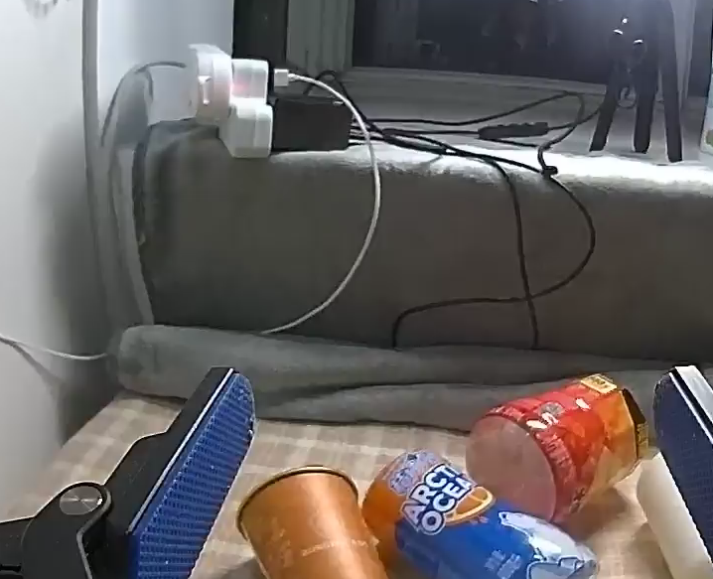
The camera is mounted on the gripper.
Point (368,343) is at a depth of 50.3 cm.
In this image, the depth of point (32,440) is roughly 45.6 cm.
From the viewpoint, point (278,232) is farther than point (396,534) by approximately 16.5 cm.
Point (458,536) is at a depth of 29.3 cm.
Measured from the camera, point (592,288) is 44.2 cm away.
The vector from point (278,232) to point (32,440) has a length of 28.0 cm.
The image puts point (451,398) at a depth of 45.6 cm.
